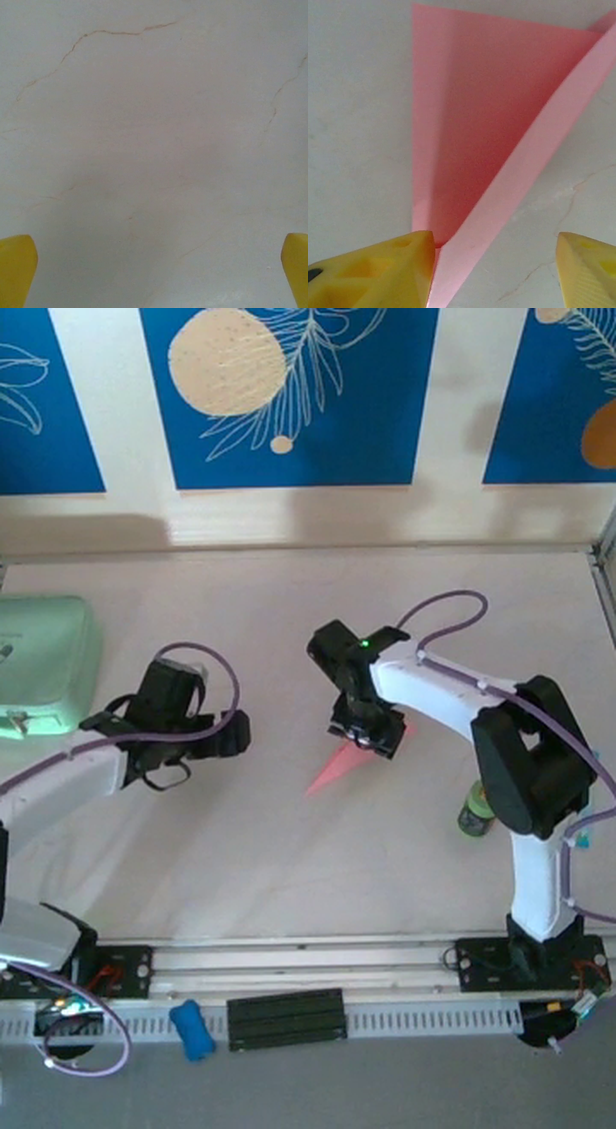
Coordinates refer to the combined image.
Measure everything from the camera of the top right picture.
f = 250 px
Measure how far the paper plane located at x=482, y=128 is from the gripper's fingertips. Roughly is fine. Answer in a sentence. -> The Euclidean distance from the gripper fingertips to the paper plane located at x=482, y=128 is 0.05 metres.
